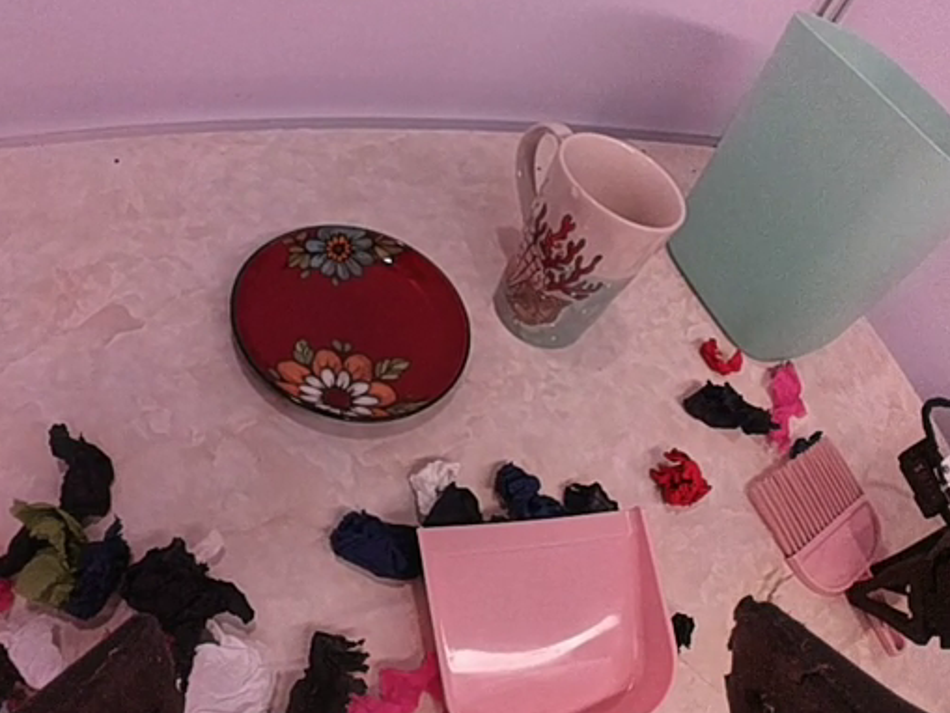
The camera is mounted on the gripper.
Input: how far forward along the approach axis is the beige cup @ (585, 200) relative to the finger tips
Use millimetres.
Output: About 313mm.
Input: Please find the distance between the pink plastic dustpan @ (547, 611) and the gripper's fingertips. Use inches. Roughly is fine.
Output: Around 11in to the pink plastic dustpan @ (547, 611).
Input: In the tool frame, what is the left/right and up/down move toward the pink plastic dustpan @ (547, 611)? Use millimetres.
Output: It's 56mm right and 201mm down.
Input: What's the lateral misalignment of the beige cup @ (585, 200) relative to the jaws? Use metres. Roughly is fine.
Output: Close to 0.08m right.
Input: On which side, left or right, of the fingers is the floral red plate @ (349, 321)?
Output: I'm going with left.
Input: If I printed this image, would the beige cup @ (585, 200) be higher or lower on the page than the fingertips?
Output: The beige cup @ (585, 200) is higher in the image.
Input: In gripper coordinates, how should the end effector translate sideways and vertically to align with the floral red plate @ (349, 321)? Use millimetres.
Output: It's 62mm left and 101mm down.
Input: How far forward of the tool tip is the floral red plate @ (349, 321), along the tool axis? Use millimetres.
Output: Roughly 332mm ahead of the tips.
